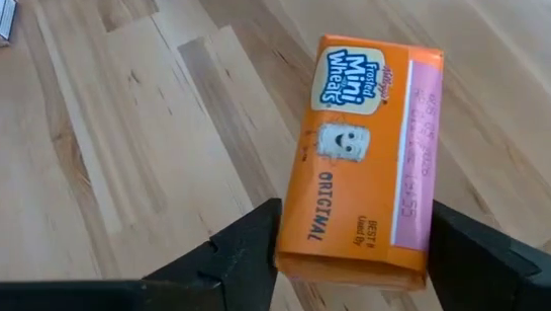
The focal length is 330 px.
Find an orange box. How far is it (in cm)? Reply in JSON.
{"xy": [355, 226], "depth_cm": 8.2}
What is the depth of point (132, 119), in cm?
23.1
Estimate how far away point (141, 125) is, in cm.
23.0
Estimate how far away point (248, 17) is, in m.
0.261
